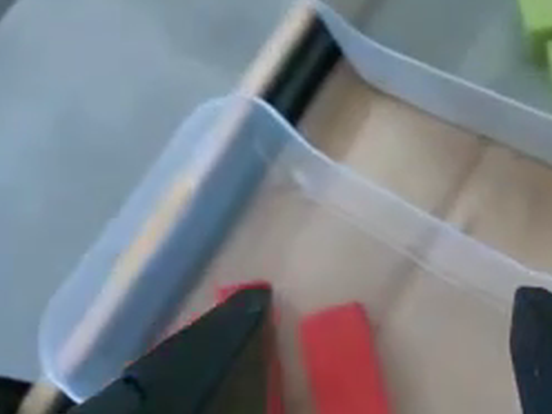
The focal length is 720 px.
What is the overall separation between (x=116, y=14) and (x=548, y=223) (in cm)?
151.0

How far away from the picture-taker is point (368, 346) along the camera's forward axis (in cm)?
31.3

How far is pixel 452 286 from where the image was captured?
33.1 cm

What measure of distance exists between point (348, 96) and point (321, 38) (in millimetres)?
34

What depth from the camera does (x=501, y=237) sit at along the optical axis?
0.332 metres

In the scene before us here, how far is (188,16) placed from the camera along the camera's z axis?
161.4 cm

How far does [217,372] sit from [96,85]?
1.616m

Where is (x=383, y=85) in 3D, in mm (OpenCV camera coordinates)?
(56, -63, 368)

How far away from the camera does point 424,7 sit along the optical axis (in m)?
0.388

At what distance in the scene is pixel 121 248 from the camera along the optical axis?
0.322 meters

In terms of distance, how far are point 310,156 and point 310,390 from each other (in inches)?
4.22

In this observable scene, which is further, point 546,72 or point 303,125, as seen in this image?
point 303,125

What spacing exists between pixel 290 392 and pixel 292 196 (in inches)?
3.89

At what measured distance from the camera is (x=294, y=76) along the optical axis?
38.0cm

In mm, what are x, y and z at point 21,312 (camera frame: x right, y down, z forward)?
(-496, 207, 1463)

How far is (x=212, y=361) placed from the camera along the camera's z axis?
0.079 metres

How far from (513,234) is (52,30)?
159.4 centimetres

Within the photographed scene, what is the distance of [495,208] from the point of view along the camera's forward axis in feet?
1.111

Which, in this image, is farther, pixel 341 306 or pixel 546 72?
pixel 546 72

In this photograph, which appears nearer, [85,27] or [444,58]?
[444,58]

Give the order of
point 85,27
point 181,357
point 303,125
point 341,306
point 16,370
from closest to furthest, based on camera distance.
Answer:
point 181,357, point 341,306, point 303,125, point 16,370, point 85,27

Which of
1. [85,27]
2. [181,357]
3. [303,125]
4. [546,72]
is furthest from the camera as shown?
[85,27]

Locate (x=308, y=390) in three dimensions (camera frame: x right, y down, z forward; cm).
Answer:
(1.5, 8.4, 33.3)
